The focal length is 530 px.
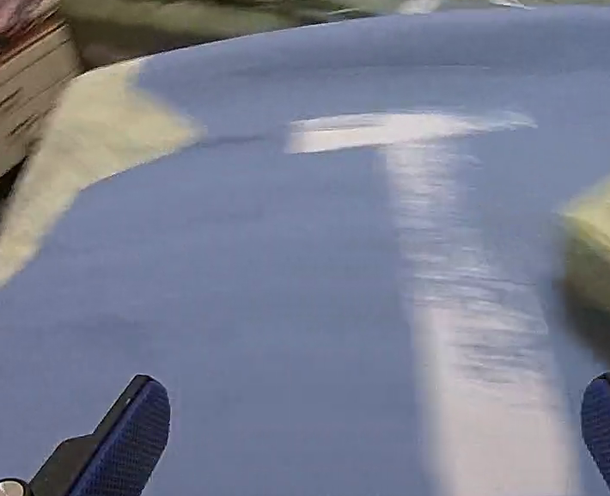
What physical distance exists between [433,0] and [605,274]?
2.647ft

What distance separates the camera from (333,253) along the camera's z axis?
0.707 ft

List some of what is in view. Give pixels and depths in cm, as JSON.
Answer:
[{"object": "blue cloth", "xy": [245, 276], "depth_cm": 21.7}, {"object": "white paper strip", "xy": [477, 320], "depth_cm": 17.9}]

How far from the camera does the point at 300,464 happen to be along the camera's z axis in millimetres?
157

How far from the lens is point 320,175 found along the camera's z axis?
0.252 meters

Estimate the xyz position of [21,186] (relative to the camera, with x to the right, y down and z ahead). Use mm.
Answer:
(-187, -38, 308)

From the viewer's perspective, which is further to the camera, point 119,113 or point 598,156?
point 119,113

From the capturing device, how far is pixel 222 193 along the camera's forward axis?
258mm

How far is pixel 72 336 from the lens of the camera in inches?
8.43

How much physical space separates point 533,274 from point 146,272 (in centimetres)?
16.4

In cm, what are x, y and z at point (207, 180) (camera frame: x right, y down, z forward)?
(-5.0, -3.4, 26.7)

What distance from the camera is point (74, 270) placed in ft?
0.801

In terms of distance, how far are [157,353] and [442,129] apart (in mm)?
173

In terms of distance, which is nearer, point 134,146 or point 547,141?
point 547,141

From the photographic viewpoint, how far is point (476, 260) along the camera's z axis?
0.197 m

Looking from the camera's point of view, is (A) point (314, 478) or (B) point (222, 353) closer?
(A) point (314, 478)

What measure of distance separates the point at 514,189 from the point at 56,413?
0.215m

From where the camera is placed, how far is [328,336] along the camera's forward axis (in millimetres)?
189
